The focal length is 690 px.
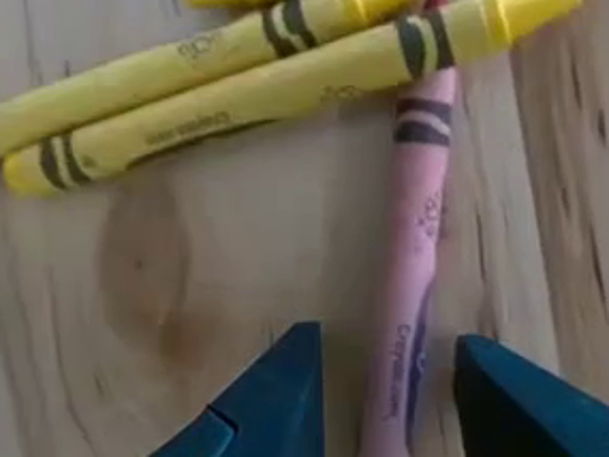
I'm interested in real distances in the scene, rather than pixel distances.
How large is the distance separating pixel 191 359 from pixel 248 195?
0.097 ft

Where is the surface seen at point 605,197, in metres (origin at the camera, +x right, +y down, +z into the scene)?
(0.046, -0.005, 0.104)

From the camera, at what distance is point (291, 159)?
0.114m

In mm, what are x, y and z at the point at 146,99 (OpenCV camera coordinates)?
(-26, -21, 117)

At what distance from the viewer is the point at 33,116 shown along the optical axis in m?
0.120

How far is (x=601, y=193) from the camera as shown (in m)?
0.104

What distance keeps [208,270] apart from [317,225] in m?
0.020

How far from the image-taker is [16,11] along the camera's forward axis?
12.3 centimetres

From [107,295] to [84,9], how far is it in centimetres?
4.9

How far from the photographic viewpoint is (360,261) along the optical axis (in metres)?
0.112

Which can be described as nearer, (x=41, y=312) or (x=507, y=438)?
(x=507, y=438)

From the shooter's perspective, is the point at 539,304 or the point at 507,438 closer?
the point at 507,438

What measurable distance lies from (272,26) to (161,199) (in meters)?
0.034

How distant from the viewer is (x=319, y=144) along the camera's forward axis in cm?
11.3

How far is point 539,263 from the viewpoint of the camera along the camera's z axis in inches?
4.17

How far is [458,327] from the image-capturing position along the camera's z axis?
0.109 meters

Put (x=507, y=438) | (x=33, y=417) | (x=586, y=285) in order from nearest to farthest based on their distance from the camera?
(x=507, y=438), (x=586, y=285), (x=33, y=417)
